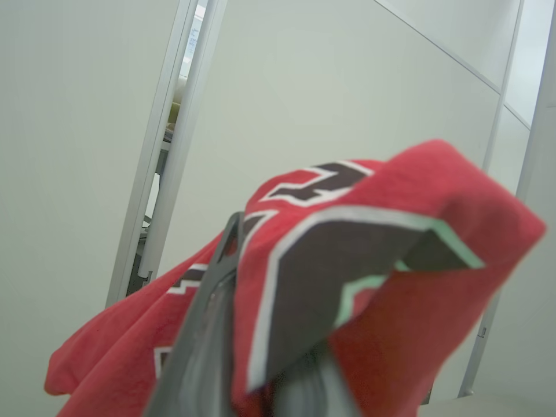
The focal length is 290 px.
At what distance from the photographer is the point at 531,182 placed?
0.916m

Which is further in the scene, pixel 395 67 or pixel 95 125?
pixel 395 67

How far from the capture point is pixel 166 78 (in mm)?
490

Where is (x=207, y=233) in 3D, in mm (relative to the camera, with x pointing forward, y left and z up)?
(590, 149, -53)

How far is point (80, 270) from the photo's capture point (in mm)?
472

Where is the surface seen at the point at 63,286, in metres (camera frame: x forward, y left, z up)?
(0.462, 0.374, -0.138)

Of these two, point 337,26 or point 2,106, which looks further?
point 337,26

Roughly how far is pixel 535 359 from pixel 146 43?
127.0 centimetres

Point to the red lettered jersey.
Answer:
(379, 261)

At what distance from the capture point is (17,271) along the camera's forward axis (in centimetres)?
42.1

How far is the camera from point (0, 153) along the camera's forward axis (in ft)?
1.258

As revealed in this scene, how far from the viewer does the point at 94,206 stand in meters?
0.466

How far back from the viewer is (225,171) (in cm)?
58.4

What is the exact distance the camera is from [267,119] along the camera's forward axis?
0.609m

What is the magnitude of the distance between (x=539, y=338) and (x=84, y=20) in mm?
1331

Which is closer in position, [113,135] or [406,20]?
[113,135]

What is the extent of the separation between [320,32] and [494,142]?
2.670 feet

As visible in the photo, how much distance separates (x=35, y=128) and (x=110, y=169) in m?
0.122
